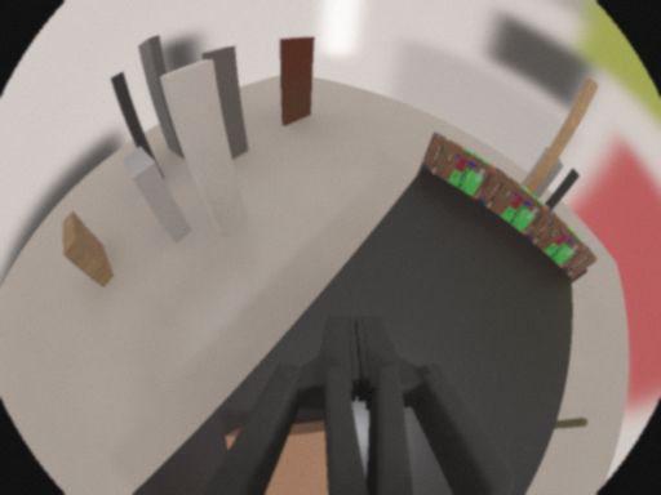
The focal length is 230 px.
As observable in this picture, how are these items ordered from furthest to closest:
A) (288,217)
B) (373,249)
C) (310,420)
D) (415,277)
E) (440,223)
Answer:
(288,217) → (440,223) → (373,249) → (415,277) → (310,420)

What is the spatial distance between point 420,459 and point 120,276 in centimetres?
213.1

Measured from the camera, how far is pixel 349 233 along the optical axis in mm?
1654

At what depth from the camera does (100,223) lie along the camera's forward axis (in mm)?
1519

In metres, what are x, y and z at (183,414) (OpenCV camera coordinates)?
(-0.848, 0.967, 0.850)

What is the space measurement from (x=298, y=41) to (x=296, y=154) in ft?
4.59

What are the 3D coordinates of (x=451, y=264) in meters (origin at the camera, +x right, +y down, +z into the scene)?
(0.302, 0.044, 0.507)

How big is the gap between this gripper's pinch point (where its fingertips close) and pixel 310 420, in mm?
337

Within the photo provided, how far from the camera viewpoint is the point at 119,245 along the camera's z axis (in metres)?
1.41

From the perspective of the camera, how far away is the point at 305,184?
1.92 m

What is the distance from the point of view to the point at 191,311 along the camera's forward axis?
1.22 meters

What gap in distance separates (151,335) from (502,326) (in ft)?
5.83

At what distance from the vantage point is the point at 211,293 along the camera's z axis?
1.30 meters

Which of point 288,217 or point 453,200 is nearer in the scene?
point 453,200

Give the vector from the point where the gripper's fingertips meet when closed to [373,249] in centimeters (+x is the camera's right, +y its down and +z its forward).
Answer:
(9.0, -3.2, 41.8)

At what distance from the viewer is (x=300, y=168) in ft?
6.75

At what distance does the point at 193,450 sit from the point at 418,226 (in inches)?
28.80

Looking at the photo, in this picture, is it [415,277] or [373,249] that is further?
[373,249]

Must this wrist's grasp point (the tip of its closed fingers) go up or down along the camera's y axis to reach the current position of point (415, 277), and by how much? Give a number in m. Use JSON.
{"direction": "down", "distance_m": 0.031}

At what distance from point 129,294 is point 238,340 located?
997 mm

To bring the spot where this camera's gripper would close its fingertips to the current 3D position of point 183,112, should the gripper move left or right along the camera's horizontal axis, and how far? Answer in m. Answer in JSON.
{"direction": "left", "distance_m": 0.687}

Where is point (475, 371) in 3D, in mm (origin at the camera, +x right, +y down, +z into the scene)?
(310, 266, 359)

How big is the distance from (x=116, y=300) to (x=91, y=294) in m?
0.41

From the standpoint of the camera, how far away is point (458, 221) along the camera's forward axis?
59.7 centimetres

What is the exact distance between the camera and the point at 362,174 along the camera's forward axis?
207.0 centimetres

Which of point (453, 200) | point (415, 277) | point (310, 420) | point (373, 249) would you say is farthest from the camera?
point (453, 200)

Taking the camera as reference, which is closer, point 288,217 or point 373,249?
point 373,249
